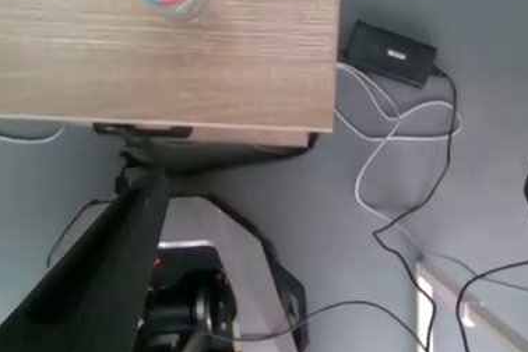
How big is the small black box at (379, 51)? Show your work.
Physical size: about 21.2 cm
Opposite edges: (349, 41), (432, 70)
Size in pixels = sqrt((432 - 349)^2 + (70 - 41)^2) = 88 px
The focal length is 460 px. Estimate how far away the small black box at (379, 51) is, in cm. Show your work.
Depth = focal length * physical size / size in pixels = 460 * 21.2 / 88 = 110.8 cm
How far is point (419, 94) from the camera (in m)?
1.137
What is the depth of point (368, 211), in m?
1.151
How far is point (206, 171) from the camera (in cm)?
113.5
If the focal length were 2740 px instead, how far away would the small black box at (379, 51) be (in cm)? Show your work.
Depth = focal length * physical size / size in pixels = 2740 * 21.2 / 88 = 660.1 cm
